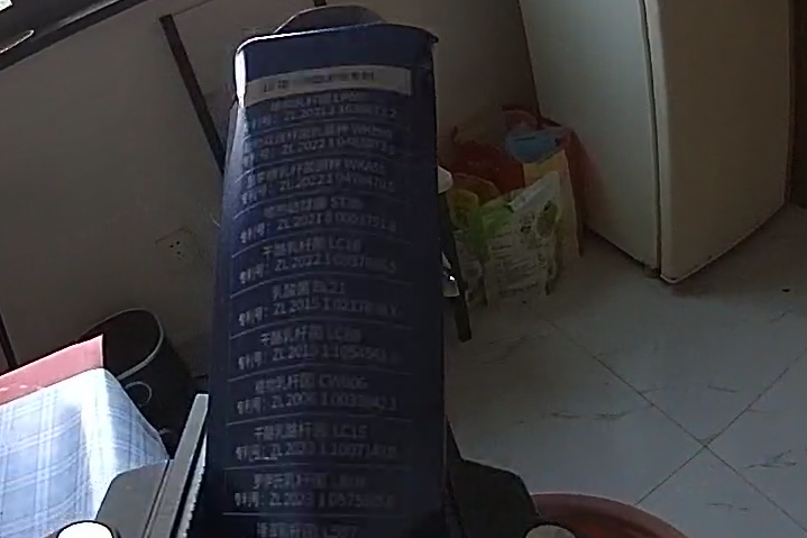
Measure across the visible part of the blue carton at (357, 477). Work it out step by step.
True span ~ 3.3 cm
Edge pixels: (201, 485), (446, 474)
Apparent span = sqrt((446 - 201)**2 + (485 - 474)**2) = 245 px
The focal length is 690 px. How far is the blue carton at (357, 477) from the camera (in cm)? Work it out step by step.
Distance from the camera = focal length * true span / apparent span = 690 * 3.3 / 245 = 9.3 cm
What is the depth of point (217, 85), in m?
1.50
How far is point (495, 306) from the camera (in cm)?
160.3
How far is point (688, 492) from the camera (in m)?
1.03
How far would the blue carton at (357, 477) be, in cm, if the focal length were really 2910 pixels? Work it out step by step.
Distance from the camera = focal length * true span / apparent span = 2910 * 3.3 / 245 = 39.2 cm
